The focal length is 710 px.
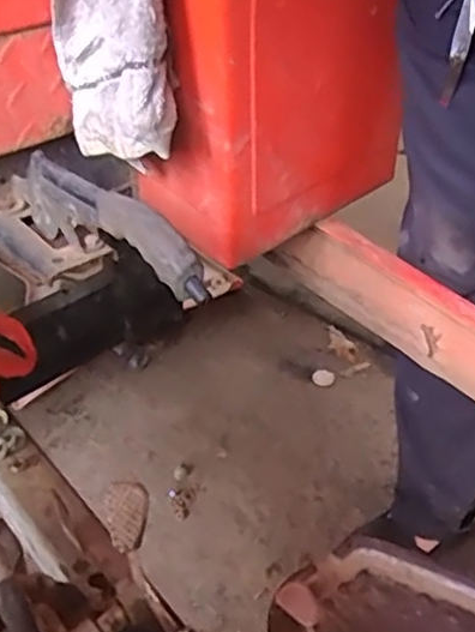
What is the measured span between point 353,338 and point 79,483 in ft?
1.69

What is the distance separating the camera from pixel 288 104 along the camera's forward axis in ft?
2.12

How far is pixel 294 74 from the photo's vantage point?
63.1cm

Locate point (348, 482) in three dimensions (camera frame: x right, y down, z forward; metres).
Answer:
(0.162, 0.241, 1.052)

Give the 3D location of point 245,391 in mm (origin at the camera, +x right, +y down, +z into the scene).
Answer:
(14, 126, 1218)

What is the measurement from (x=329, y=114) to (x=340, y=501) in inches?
22.64

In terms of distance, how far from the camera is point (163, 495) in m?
1.06

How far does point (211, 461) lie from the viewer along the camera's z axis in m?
1.11

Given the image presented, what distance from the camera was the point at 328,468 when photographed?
1075 mm

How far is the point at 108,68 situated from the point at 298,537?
662 mm

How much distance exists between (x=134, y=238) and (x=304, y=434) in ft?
2.22

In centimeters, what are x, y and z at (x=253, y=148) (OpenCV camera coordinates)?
(1.5, -15.5, 65.1)

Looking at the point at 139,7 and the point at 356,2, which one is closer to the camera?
the point at 139,7

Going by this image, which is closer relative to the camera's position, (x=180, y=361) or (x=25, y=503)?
(x=25, y=503)

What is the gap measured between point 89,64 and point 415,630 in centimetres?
57.1

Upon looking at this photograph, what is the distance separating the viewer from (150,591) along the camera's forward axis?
435 millimetres

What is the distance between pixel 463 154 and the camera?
0.64 m

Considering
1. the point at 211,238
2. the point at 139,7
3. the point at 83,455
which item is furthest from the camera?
the point at 83,455

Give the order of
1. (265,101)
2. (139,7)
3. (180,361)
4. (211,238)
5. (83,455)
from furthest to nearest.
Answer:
(180,361) → (83,455) → (211,238) → (265,101) → (139,7)

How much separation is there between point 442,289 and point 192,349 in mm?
676

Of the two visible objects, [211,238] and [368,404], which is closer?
[211,238]

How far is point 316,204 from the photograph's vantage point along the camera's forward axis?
767 mm

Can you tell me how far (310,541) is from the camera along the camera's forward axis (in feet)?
3.25
